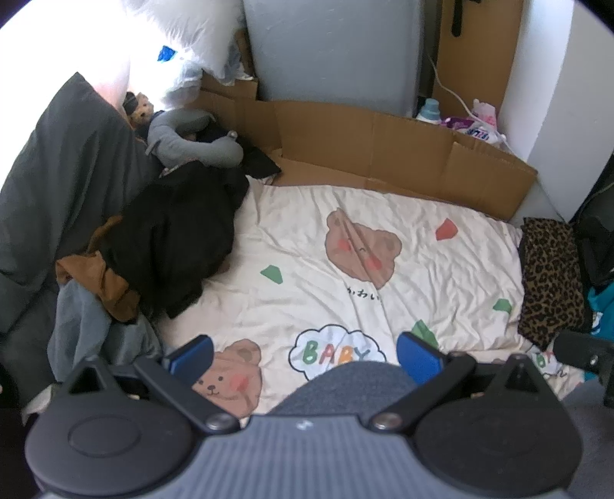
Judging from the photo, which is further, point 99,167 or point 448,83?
point 448,83

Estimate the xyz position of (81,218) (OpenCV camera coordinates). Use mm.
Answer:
(-521, -129, 493)

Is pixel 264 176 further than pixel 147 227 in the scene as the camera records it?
Yes

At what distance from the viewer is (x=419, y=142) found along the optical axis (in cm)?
60.6

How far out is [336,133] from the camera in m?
0.69

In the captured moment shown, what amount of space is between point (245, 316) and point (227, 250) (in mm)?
150

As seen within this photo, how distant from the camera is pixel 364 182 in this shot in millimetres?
765

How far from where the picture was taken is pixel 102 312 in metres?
0.41

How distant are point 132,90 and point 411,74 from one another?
748mm

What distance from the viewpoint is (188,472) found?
0.137 feet

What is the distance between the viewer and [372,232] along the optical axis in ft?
2.21

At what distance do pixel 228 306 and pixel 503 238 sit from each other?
67.8 cm

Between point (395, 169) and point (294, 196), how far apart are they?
0.28 metres

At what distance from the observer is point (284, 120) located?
71.8 cm

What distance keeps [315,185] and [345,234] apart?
20.2cm

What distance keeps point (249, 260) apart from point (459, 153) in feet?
1.82

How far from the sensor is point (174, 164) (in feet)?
2.02

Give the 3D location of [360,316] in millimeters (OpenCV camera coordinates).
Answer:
(101, 82, 555)

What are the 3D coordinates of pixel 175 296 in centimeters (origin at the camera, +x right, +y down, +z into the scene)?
(-27.9, 4.5, 55.2)

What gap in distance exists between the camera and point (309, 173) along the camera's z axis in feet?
2.64

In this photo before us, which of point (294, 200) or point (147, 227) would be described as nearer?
point (147, 227)
